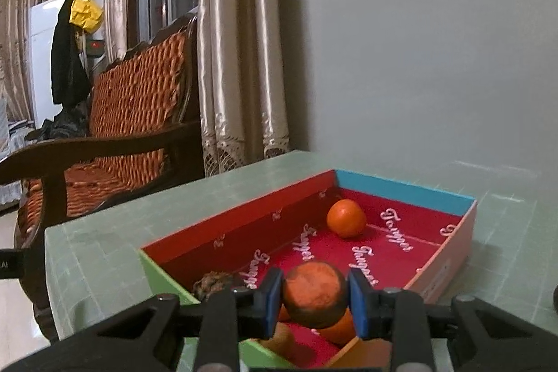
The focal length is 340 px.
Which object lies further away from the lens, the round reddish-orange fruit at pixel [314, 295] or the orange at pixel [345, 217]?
The orange, I'd say.
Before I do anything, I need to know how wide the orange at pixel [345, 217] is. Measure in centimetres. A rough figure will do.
I'd say 4 centimetres.
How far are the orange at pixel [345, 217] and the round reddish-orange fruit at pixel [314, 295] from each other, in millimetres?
Straight line: 215 millimetres.
